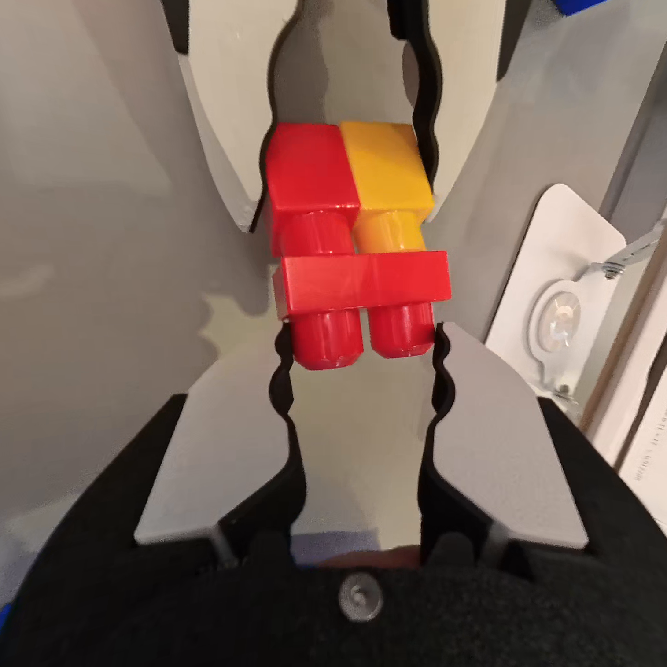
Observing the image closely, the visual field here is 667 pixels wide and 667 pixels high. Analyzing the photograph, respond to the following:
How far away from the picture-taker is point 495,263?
301 millimetres

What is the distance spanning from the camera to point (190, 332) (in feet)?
0.709

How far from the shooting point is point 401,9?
130 millimetres

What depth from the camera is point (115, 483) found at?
71 mm

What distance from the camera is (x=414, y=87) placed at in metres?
0.157

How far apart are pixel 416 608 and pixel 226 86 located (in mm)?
131

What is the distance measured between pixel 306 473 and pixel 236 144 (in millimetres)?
225

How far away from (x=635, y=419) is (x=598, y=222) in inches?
9.30

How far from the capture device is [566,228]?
32.4cm

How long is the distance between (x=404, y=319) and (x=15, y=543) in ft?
0.794

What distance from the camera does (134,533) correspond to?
0.062 meters

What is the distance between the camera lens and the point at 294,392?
0.834 ft

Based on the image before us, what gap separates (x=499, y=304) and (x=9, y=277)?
328 mm

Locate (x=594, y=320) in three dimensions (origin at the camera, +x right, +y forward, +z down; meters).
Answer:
(0.291, 0.370, -0.013)

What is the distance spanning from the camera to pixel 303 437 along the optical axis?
0.261 m

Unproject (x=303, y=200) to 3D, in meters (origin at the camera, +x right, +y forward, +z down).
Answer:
(-0.010, 0.128, -0.046)

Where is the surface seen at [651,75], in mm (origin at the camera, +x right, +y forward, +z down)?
(309, 330, -248)

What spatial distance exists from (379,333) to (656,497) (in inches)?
7.85
